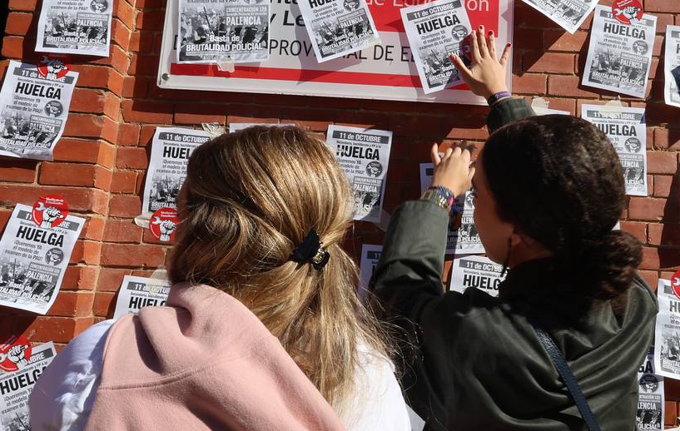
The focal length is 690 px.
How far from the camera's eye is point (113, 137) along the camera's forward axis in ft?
9.82

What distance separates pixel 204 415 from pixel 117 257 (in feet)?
6.17

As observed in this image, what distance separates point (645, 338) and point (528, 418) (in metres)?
0.40

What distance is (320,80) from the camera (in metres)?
2.88

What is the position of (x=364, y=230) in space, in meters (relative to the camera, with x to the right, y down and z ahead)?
(0.11, 0.06, 2.82)

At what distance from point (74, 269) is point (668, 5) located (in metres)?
2.63

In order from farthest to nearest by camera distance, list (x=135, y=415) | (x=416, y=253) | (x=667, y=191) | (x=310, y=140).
(x=667, y=191), (x=416, y=253), (x=310, y=140), (x=135, y=415)

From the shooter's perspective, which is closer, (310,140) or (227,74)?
(310,140)

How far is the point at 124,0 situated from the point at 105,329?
6.52 feet

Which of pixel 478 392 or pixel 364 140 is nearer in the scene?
pixel 478 392

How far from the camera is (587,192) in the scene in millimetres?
1556

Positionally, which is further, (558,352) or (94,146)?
(94,146)

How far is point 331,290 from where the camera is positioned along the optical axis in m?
1.43

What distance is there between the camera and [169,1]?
301 cm

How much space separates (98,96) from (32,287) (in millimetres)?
782

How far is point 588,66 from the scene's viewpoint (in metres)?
2.74

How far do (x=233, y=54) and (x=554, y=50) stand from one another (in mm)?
1338

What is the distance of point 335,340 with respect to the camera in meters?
1.37

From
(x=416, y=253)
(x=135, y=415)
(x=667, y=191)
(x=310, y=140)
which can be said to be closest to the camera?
(x=135, y=415)

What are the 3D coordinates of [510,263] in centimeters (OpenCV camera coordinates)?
(45, 13, 179)

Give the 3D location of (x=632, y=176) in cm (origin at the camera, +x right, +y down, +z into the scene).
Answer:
(119, -16, 268)

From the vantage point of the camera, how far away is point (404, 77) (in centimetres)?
283

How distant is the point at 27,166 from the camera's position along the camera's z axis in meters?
2.92
